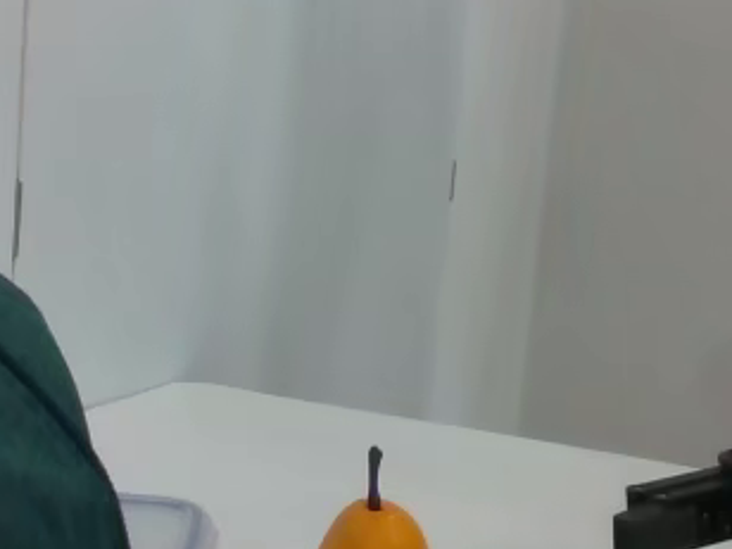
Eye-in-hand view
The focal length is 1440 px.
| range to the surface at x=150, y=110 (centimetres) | 88 |
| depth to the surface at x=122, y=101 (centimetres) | 85 |
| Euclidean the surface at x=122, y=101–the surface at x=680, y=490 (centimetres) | 47 |
